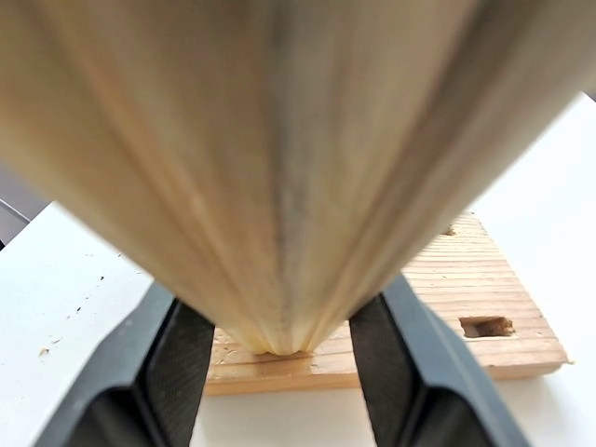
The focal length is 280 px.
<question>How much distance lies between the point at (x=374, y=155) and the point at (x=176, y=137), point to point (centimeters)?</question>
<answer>2.8 cm</answer>
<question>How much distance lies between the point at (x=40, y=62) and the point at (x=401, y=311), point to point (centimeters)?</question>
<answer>7.3 cm</answer>
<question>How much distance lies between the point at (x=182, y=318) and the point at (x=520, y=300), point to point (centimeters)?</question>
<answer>16.2 cm</answer>
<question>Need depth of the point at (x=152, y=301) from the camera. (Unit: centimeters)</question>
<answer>6.6 cm</answer>
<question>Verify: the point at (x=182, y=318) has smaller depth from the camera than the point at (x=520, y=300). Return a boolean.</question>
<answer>true</answer>
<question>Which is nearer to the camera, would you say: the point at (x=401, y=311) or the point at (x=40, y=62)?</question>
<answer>the point at (x=40, y=62)</answer>
